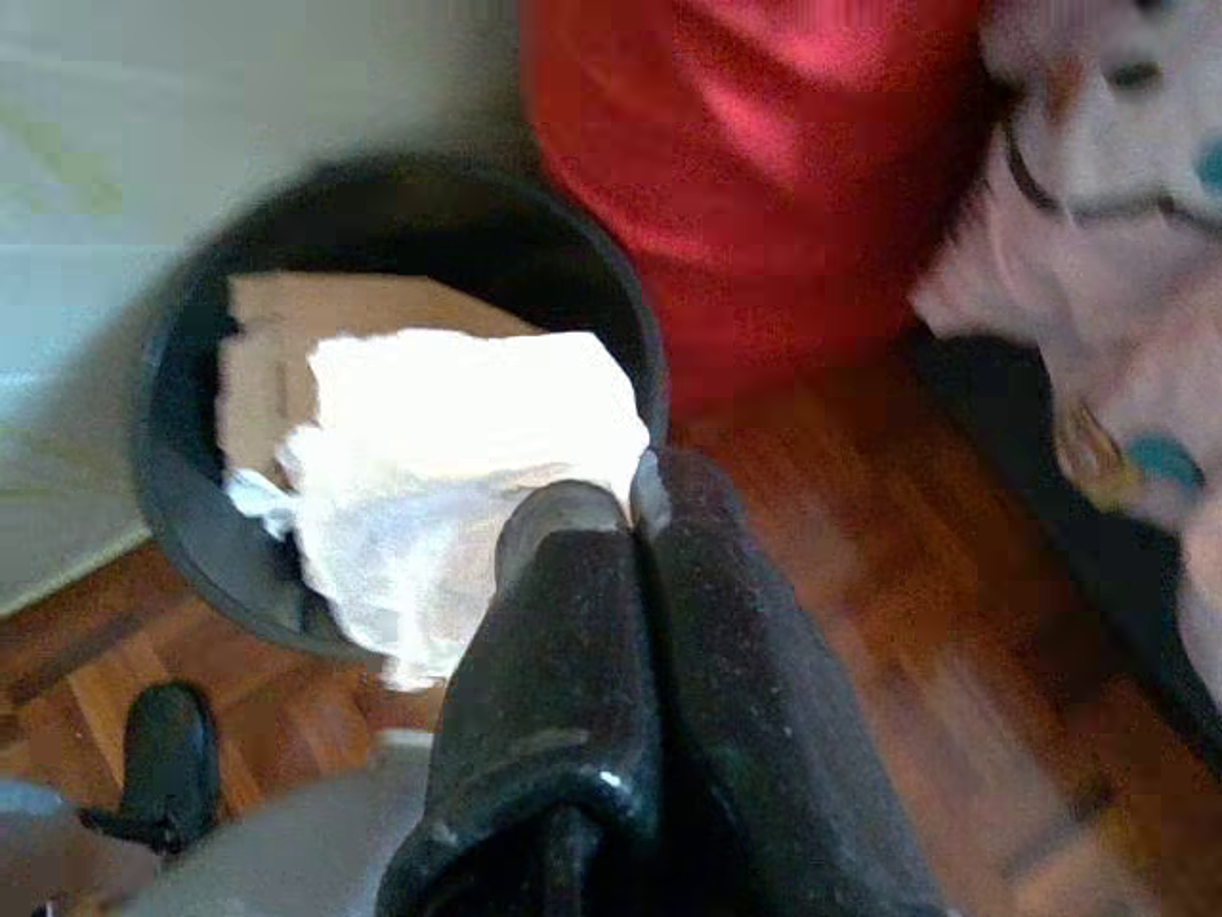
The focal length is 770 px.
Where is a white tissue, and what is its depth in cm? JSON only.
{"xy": [443, 425], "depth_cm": 10.7}
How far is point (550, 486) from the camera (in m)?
0.096
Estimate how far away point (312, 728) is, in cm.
66.4
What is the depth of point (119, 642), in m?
0.676
